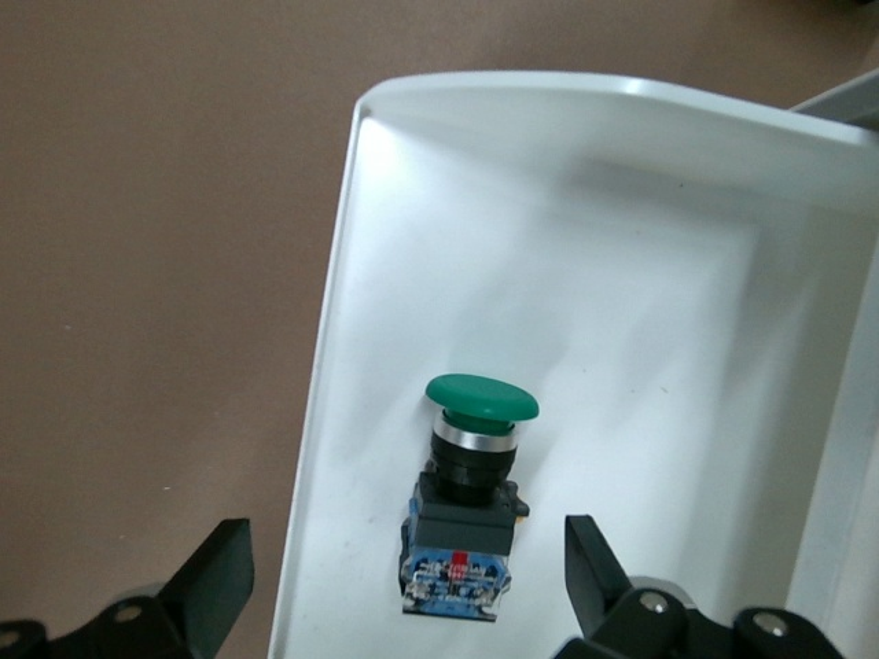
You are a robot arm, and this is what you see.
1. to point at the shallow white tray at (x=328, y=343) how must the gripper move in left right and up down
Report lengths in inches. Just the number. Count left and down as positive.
(1.2, -2.0)
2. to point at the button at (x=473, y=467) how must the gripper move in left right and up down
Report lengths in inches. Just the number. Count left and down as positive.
(-0.8, -0.6)
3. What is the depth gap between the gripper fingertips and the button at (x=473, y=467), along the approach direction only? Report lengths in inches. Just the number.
0.5
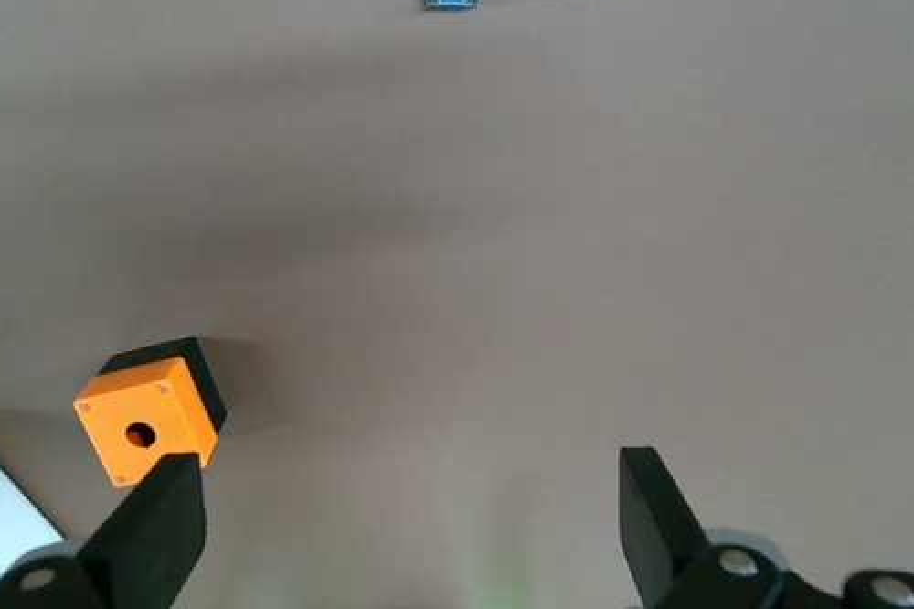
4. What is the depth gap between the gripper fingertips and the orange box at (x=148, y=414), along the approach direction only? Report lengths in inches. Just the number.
12.8
